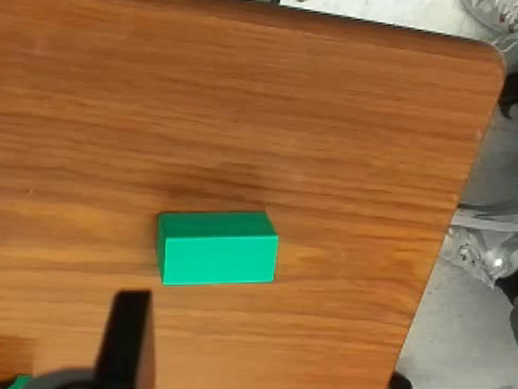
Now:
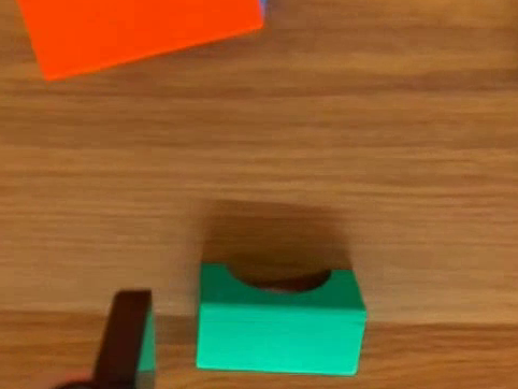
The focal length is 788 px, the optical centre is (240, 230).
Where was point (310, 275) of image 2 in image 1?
[4, 378]
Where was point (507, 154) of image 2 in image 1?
hidden
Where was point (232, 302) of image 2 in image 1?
out of view
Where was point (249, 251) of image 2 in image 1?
out of view
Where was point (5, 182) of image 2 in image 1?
out of view
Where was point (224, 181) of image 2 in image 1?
out of view
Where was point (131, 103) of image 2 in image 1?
out of view
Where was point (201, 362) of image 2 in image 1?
out of view
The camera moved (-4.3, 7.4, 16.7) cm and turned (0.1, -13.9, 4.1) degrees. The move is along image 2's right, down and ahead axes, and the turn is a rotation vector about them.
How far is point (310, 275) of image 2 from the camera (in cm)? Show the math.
In image 1: (4, 378)
Lens distortion: small
Corrected for the turn = (4, 378) rotated by (-0.1, 13.9, -4.1) degrees = (212, 383)
Shift in y = 383 - 275 = 108 px
Pixels from centre = 383 - 230 = 153 px
Depth = (focal length × move down - pixels from centre × move ahead) / shift = (788 × 7.4 - 153 × 16.7) / 108 = (5831.2 - 2555.1) / 108 = 3276.1 / 108 = 30.3 cm
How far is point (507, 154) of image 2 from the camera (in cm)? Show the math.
In image 1: hidden, so can't triangulate
Depth by eye ≈ 28.3 cm
